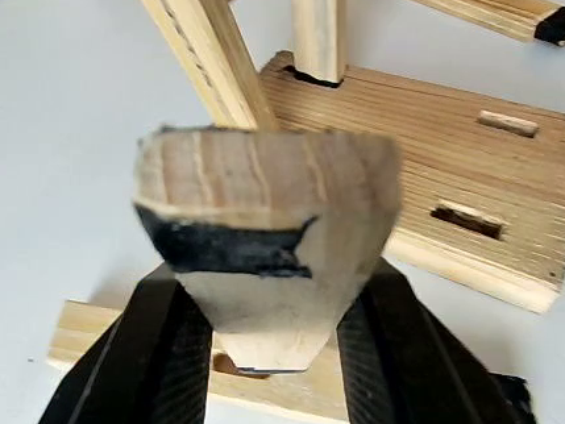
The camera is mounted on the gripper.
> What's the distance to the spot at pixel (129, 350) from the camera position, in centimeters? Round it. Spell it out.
six centimetres
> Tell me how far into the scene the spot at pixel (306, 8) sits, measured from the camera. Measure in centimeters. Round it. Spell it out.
twenty-eight centimetres
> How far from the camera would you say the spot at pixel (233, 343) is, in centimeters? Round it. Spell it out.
eight centimetres
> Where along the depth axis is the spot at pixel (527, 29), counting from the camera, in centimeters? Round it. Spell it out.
thirty-four centimetres
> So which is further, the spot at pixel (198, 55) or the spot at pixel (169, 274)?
the spot at pixel (198, 55)
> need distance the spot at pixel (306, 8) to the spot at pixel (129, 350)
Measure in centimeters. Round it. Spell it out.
twenty-eight centimetres
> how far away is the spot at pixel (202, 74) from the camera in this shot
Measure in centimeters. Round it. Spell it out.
twenty centimetres
